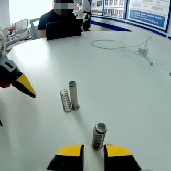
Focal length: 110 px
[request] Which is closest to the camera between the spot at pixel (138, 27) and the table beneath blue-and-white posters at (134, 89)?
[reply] table beneath blue-and-white posters at (134, 89)
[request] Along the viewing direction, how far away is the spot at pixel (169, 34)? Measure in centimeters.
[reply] 148
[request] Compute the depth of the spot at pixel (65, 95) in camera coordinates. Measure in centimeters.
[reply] 23
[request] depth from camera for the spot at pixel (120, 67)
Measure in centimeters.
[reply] 33
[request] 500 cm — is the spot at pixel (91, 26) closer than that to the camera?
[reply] Yep
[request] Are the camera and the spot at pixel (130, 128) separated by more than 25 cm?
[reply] Nope
